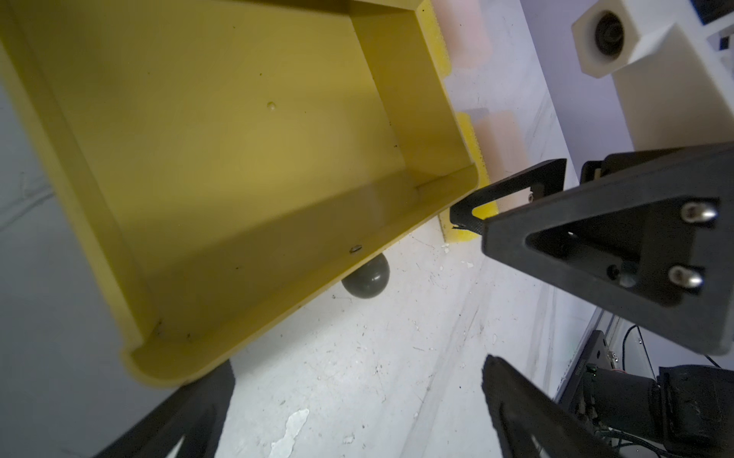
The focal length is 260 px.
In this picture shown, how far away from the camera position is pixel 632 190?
9.0 cm

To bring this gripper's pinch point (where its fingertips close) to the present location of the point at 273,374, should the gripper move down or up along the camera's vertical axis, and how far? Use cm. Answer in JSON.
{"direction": "down", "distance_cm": 2.8}

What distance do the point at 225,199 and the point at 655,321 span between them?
0.19 m

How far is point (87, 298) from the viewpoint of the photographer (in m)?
0.11

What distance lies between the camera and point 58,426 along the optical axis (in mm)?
100

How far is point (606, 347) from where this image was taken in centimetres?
39.7

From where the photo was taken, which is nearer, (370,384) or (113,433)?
(113,433)

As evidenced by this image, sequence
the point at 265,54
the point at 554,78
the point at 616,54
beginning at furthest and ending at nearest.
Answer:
1. the point at 554,78
2. the point at 265,54
3. the point at 616,54

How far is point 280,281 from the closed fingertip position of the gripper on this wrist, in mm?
75

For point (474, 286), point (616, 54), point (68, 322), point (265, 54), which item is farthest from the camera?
point (474, 286)

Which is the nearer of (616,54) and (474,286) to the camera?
(616,54)

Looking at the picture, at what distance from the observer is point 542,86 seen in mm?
474

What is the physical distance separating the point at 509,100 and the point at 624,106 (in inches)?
10.84

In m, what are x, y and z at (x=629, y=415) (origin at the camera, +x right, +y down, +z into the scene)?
(0.296, 0.197, 0.284)

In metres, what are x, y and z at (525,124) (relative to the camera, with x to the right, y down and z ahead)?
(0.254, -0.145, 0.399)

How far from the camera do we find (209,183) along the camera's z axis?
0.447 feet

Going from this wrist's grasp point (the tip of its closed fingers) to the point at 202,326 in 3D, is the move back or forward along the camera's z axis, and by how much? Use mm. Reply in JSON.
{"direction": "forward", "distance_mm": 30}

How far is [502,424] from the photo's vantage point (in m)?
0.09

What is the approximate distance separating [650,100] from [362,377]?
21.5 centimetres

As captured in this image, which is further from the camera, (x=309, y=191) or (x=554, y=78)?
(x=554, y=78)

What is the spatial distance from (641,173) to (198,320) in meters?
0.19

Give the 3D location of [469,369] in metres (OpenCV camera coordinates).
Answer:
(0.097, 0.122, 0.232)

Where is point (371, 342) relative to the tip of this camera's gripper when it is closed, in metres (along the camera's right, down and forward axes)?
(0.007, 0.027, 0.086)

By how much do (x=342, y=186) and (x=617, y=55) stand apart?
6.27 inches

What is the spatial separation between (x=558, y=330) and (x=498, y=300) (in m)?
0.14

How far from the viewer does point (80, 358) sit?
0.11 metres

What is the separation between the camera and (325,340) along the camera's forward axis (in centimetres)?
16.4
